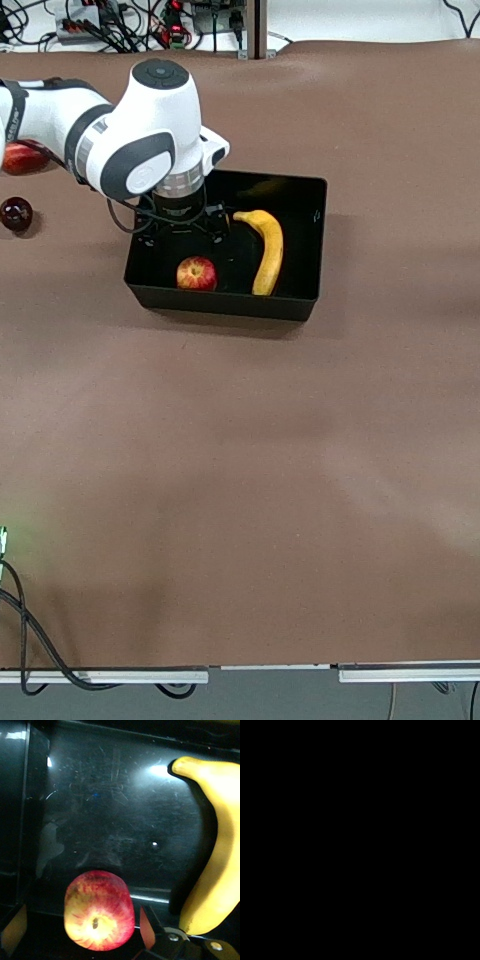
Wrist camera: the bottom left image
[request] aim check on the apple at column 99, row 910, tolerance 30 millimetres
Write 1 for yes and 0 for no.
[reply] 1
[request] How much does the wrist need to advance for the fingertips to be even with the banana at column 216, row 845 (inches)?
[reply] ~1.6 inches
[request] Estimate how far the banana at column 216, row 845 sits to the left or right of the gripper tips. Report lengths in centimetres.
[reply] right 13.6 centimetres
